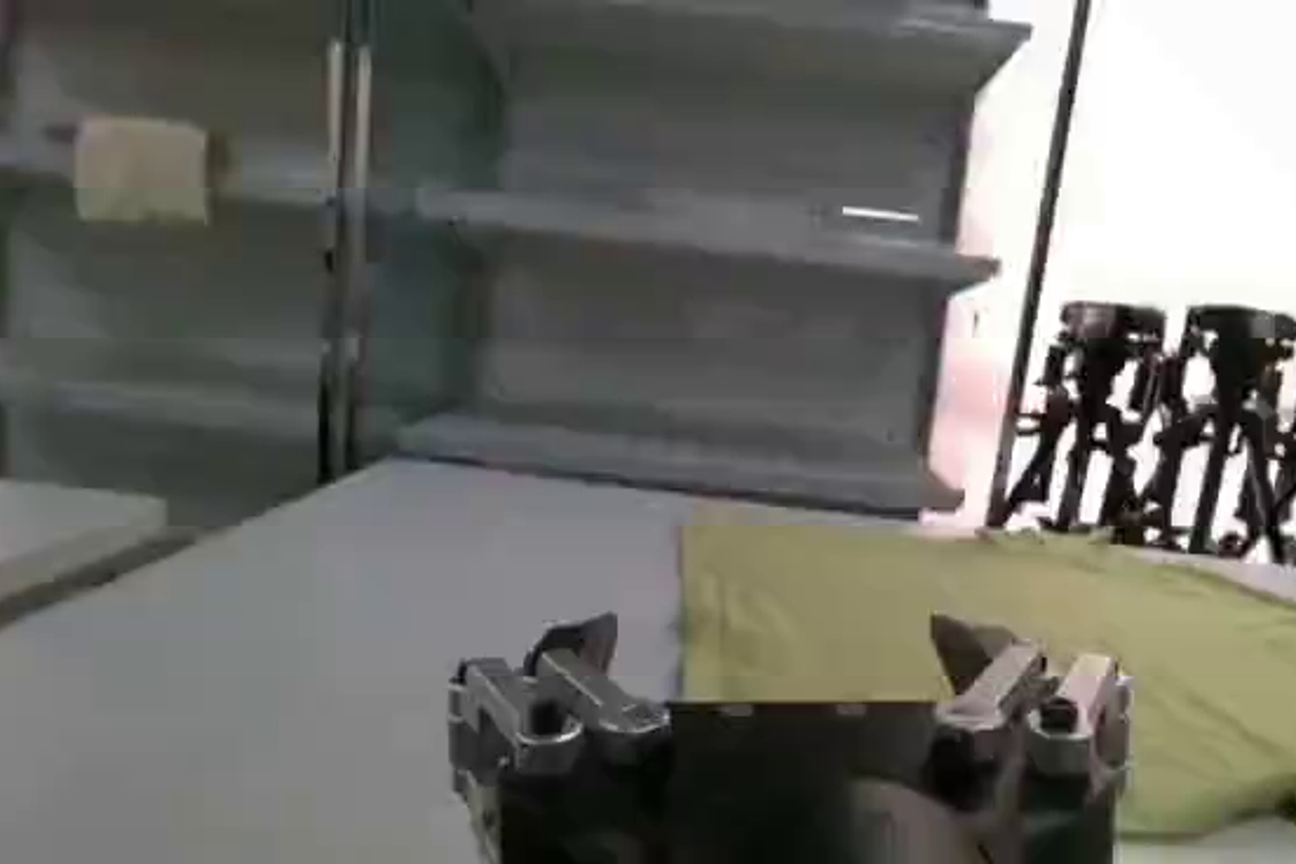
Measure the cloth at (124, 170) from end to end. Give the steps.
Real span ≈ 18.7 cm
Edge pixels: (76, 170), (207, 170)
Span in pixels = 207 − 76 = 131 px
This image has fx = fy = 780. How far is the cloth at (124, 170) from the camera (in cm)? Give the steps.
Distance from the camera = focal length × real span / span in pixels = 780 × 18.7 / 131 = 111.3 cm
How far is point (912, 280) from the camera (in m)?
1.51
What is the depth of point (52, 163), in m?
1.17
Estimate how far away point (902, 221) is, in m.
1.53
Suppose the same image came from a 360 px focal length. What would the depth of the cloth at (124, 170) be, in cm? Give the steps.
Distance from the camera = focal length × real span / span in pixels = 360 × 18.7 / 131 = 51.4 cm
